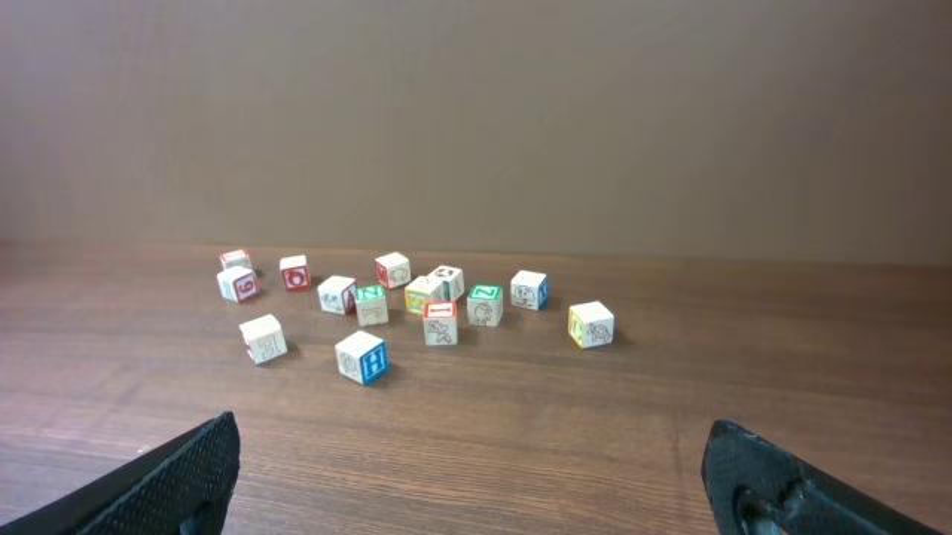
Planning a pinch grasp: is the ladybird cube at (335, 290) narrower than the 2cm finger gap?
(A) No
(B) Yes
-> (A) No
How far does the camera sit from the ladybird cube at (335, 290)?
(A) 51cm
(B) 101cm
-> (A) 51cm
